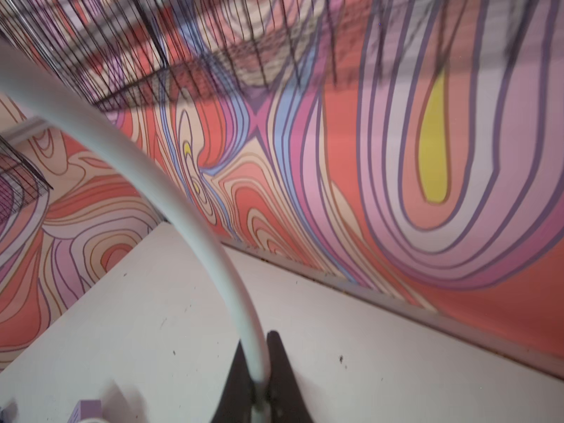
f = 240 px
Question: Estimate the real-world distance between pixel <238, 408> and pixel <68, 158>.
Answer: ~75.8 centimeters

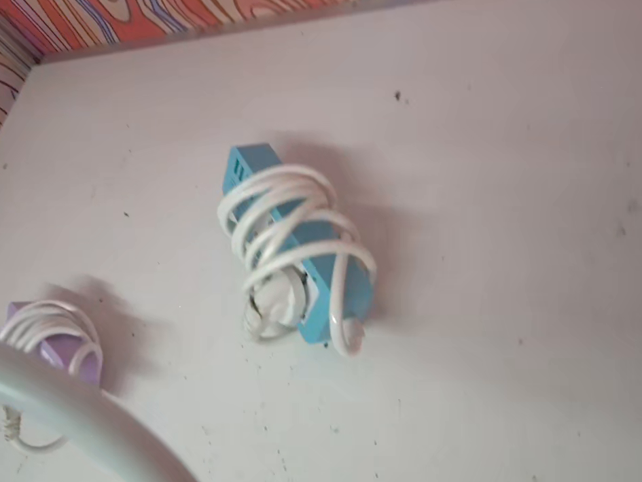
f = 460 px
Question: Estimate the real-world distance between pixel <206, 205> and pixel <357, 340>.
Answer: ~21.4 centimeters

